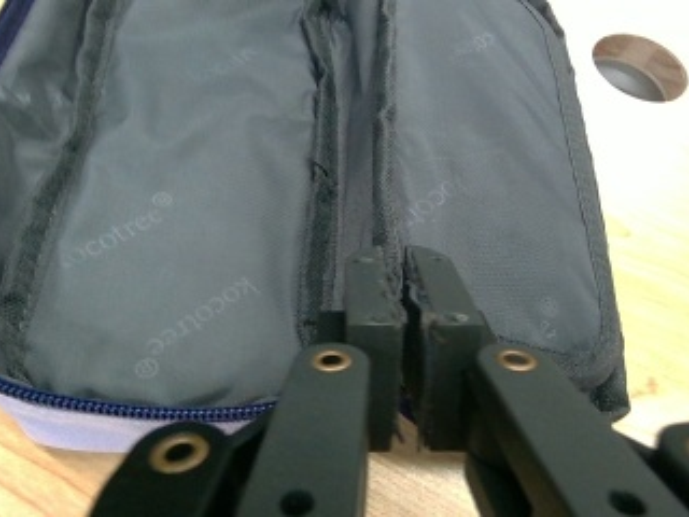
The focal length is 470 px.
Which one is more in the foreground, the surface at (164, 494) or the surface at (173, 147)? surface at (164, 494)
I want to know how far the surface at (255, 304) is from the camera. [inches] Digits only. 5.5
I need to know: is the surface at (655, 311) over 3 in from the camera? Yes.
